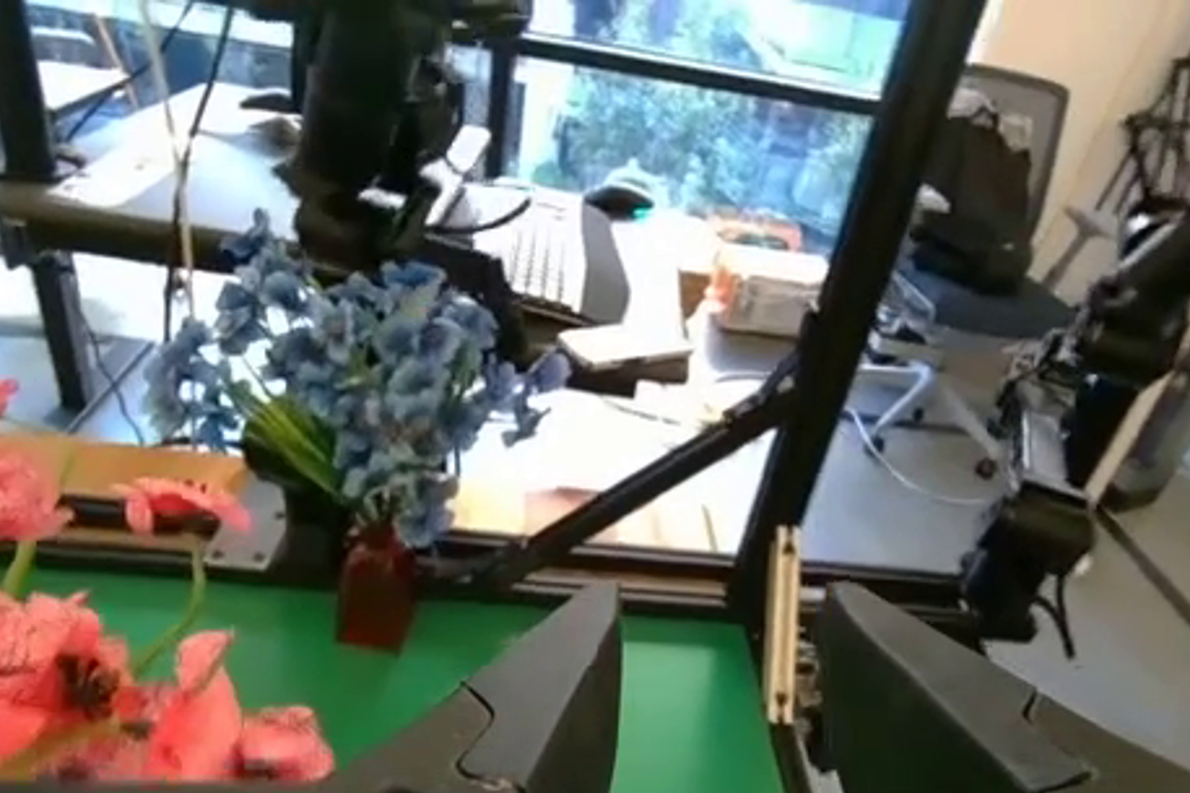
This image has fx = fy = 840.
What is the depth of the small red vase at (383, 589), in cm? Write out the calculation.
True span ≈ 5.5 cm
Edge pixels: (338, 587), (413, 591)
Apparent span = √((413 - 338)² + (591 - 587)²) = 75 px
Distance from the camera = focal length · true span / apparent span = 840 · 5.5 / 75 = 61.6 cm
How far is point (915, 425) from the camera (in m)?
3.04
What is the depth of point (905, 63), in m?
0.49
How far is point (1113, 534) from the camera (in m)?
2.74
